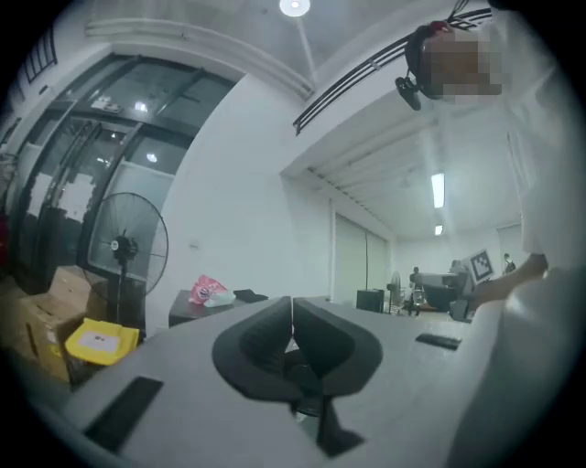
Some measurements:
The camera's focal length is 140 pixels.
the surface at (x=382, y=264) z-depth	427.0 centimetres
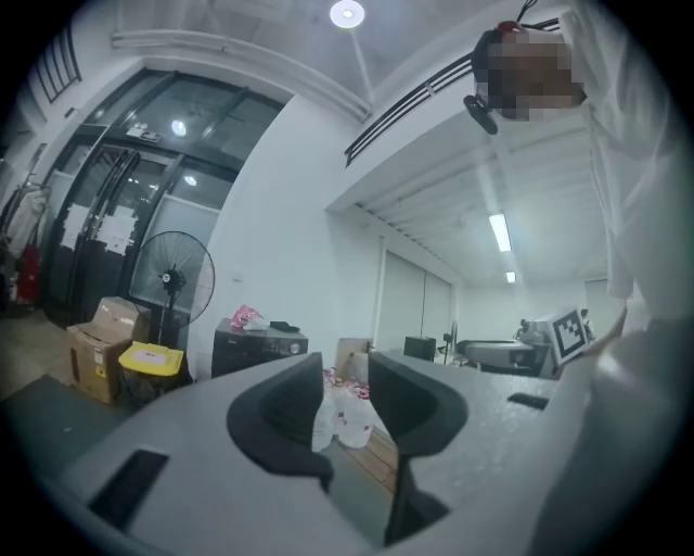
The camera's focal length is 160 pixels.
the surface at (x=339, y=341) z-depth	207.7 centimetres
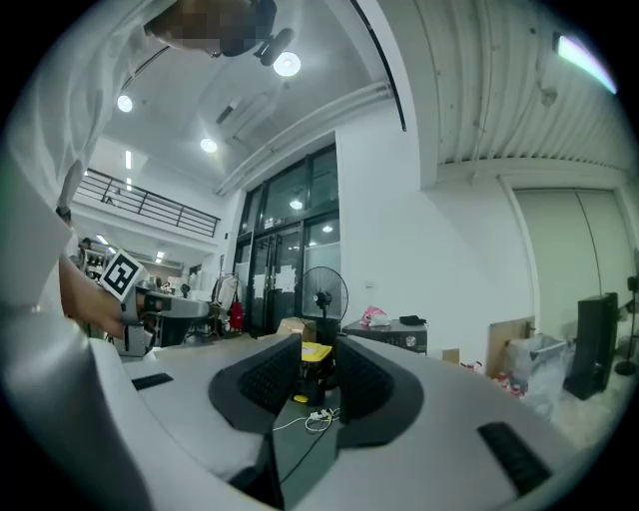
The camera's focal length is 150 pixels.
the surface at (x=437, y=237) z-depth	147.0 centimetres
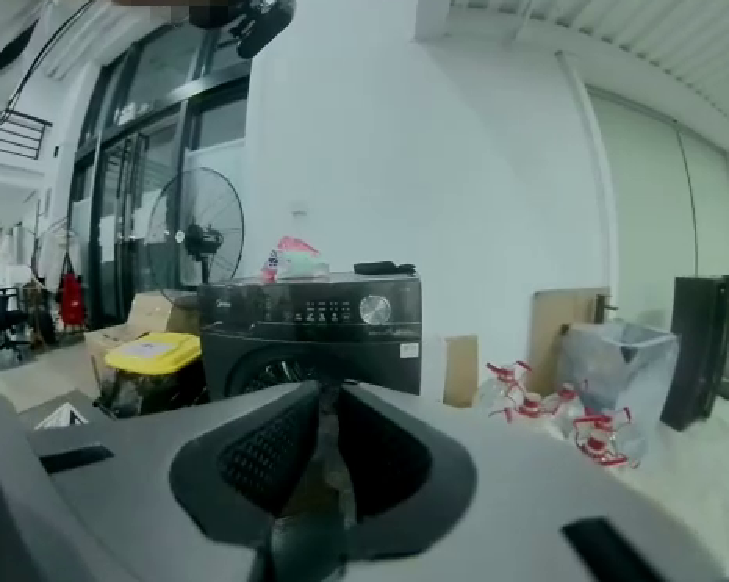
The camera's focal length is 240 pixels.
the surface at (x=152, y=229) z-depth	169.3 centimetres
